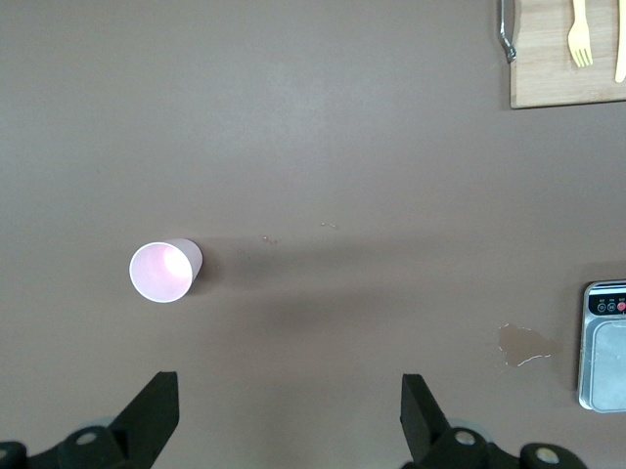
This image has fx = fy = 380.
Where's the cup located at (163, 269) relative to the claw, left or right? left
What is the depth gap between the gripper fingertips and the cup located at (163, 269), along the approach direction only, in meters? approximately 0.352 meters
